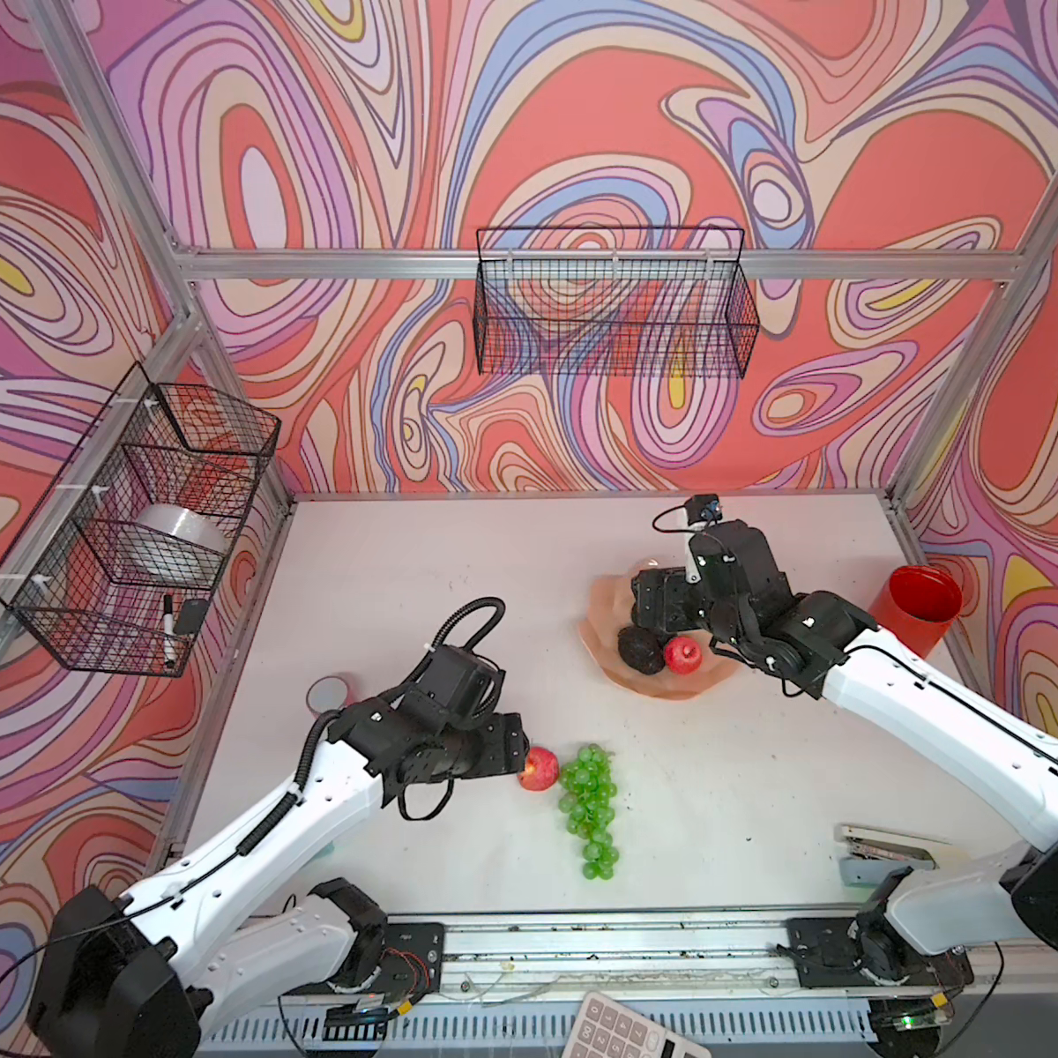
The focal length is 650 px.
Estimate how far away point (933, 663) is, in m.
0.994
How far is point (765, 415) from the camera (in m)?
1.161
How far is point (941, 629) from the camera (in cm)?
93.1
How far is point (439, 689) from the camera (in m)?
0.615
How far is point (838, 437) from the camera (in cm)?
120.2
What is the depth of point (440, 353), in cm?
105.6
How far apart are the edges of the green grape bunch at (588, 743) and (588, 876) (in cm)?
15.9
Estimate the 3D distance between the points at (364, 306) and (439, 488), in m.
0.376
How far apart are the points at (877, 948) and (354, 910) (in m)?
0.532
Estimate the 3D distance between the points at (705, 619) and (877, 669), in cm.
18.4
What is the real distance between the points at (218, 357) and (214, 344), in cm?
2.3
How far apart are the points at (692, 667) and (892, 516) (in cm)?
59.0
